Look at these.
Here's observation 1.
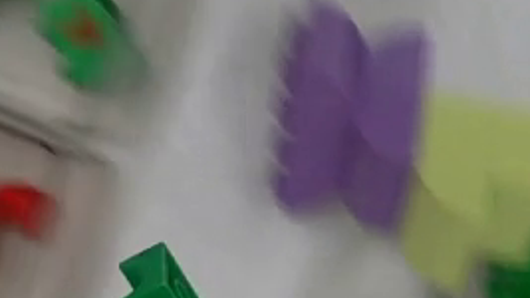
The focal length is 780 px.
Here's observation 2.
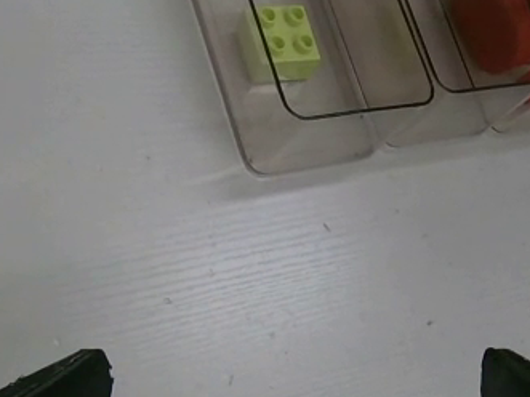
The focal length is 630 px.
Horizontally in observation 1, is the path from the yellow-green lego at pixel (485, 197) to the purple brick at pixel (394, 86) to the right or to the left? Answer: left
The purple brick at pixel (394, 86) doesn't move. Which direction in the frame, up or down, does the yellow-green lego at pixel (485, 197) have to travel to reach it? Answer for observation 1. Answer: up
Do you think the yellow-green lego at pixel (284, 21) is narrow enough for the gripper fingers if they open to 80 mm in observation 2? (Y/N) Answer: Y.
